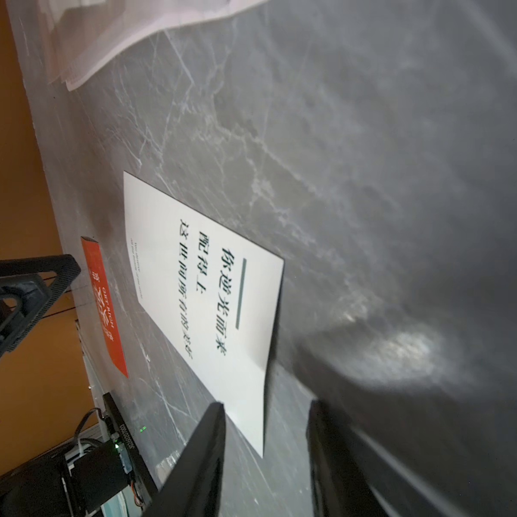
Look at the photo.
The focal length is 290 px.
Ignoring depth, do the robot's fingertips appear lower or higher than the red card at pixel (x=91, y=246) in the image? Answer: Lower
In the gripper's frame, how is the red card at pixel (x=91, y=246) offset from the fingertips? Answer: Left 0.186 metres, down 0.044 metres, forward 0.213 metres
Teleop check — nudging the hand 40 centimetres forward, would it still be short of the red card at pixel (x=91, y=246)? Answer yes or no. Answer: No
